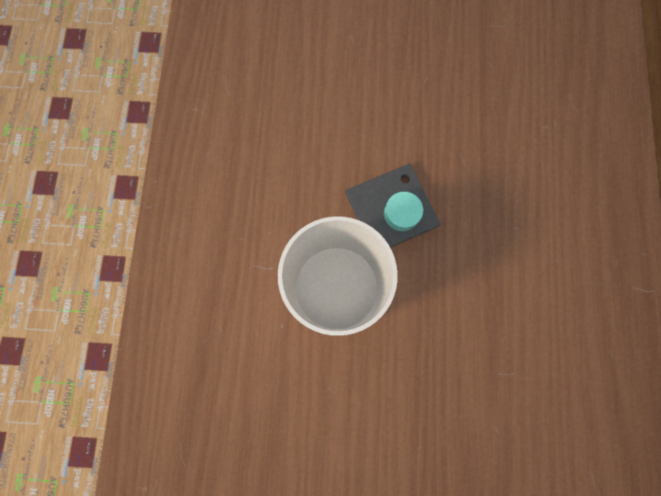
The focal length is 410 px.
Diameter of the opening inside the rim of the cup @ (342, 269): 7.8 cm
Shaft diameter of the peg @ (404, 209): 3.4 cm
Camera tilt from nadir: 11°
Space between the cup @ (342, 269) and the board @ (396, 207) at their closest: 0.7 cm
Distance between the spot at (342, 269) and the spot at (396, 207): 7.6 cm
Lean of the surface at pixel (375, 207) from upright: 90°
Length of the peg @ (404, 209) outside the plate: 1.4 cm
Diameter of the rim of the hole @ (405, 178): 0.9 cm
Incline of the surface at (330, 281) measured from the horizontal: 0°
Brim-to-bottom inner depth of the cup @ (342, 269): 9.9 cm
